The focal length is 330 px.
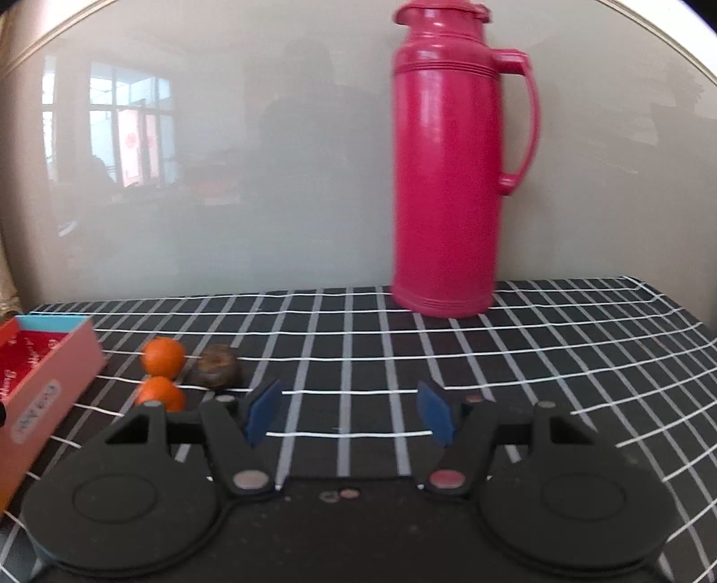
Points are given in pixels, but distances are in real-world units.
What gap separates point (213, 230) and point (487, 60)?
1.371 ft

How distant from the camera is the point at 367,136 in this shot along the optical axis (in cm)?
39.9

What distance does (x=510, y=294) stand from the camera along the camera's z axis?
0.42 meters

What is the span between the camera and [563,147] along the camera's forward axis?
0.40m

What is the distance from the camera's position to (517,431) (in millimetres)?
79

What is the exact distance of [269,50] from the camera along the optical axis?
1.122ft

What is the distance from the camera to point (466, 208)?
329mm

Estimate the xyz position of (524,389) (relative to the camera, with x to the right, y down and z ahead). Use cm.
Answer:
(15.0, 7.2, 25.6)

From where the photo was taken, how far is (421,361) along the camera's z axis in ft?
1.00

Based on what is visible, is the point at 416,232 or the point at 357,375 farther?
the point at 416,232

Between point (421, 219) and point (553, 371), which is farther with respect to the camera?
point (421, 219)

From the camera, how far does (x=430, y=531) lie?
1.72 inches

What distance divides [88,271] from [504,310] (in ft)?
2.20

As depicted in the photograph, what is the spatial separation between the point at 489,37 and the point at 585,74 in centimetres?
18.1

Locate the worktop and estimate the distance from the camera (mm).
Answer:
(559, 358), 289 mm

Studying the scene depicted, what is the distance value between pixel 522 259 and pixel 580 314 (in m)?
0.14

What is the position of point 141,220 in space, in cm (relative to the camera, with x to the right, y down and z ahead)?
(-32.8, -13.3, 43.4)
